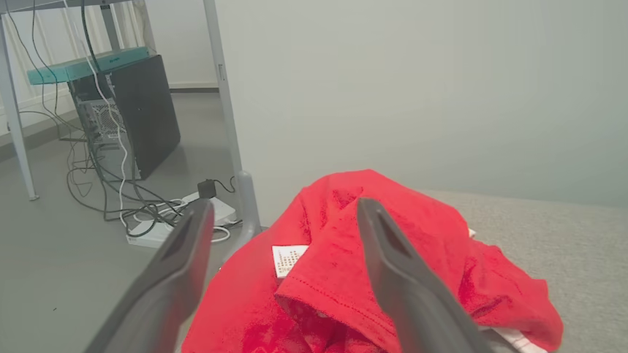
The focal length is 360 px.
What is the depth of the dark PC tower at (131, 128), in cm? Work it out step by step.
Physical size ~ 41.0 cm
Opposite edges: (114, 69), (146, 177)
Size in pixels = sqrt((146 - 114)**2 + (177 - 69)**2) = 113 px
Depth = focal length * physical size / size in pixels = 360 * 41.0 / 113 = 130.6 cm
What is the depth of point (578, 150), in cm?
60.4
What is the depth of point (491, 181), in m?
0.68
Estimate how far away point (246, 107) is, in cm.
76.7
